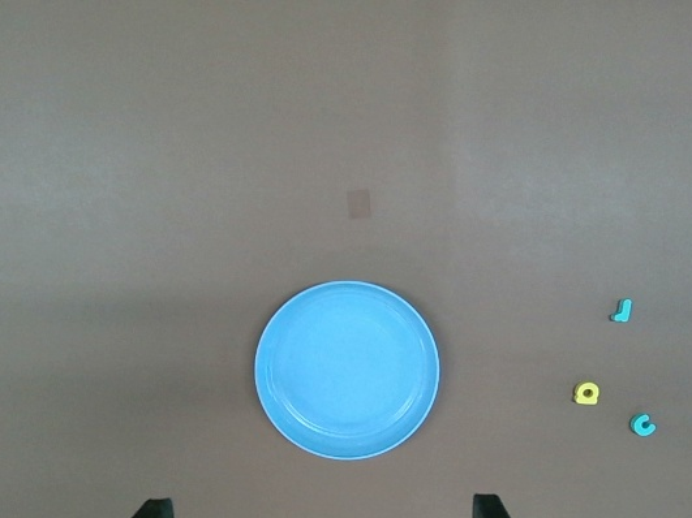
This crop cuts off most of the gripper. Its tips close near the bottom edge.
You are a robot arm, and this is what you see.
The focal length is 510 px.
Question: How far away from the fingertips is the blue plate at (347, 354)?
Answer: Roughly 395 millimeters.

